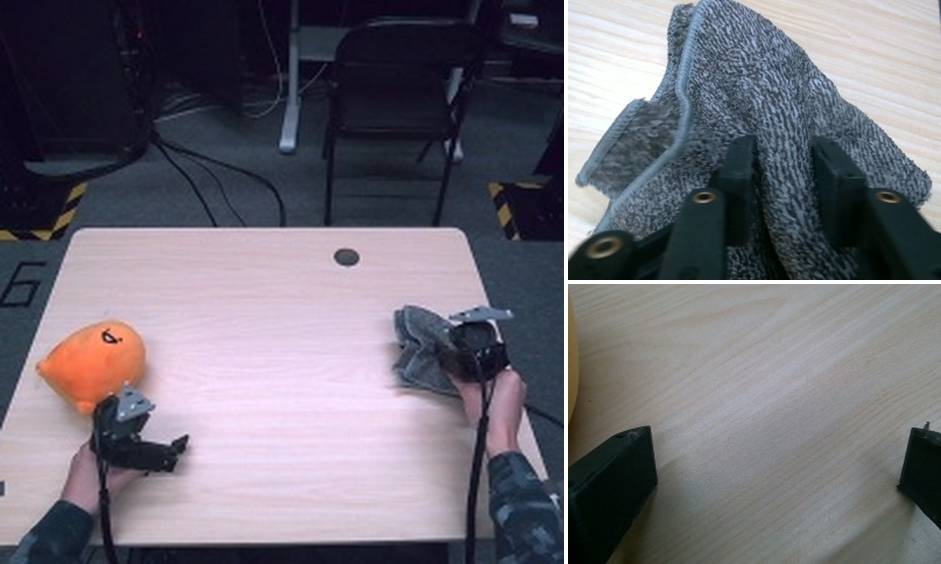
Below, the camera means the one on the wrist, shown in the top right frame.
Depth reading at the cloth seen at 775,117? About 0.105 m
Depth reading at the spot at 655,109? About 0.135 m
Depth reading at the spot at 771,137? About 0.099 m
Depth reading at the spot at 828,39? About 0.219 m
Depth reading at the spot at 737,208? About 0.074 m
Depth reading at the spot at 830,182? About 0.077 m
